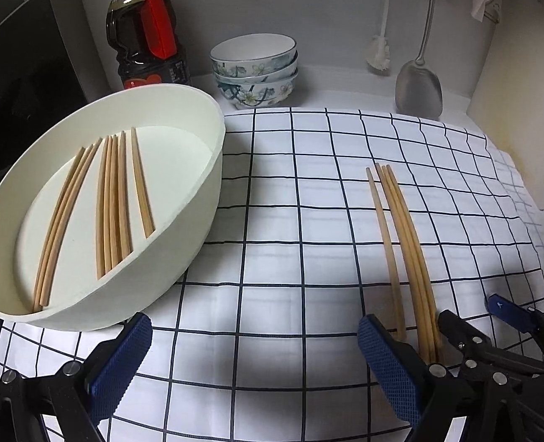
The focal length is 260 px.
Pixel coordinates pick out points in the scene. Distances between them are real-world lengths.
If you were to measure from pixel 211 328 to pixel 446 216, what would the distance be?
0.26 m

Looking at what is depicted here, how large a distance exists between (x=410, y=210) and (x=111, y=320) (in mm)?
283

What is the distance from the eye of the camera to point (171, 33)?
0.24 meters

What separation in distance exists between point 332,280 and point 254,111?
0.24m

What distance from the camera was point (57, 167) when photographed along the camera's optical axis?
0.838 feet

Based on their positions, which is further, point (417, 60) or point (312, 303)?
point (417, 60)

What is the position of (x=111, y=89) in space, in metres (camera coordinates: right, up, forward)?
(-0.289, 0.252, 0.363)

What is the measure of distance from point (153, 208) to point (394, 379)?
0.21m

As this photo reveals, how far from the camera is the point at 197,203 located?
15.1cm

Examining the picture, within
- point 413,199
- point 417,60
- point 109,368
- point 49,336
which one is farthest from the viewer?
point 417,60

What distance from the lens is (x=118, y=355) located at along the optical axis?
6.8 centimetres

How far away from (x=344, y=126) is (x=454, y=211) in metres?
0.17

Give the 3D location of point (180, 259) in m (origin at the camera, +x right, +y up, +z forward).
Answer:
(-0.061, -0.025, 0.163)

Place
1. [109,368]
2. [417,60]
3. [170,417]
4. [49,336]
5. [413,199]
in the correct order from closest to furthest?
[109,368] < [170,417] < [49,336] < [413,199] < [417,60]

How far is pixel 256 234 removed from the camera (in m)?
0.22

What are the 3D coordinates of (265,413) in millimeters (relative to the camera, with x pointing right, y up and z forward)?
(-2, -125, 134)

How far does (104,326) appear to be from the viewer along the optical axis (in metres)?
0.15

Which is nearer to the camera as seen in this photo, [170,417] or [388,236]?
[170,417]

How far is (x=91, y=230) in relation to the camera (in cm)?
19.7

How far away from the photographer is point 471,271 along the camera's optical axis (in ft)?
0.65

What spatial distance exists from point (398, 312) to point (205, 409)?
0.16 metres

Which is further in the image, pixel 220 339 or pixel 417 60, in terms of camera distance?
pixel 417 60

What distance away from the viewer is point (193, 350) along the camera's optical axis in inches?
6.28
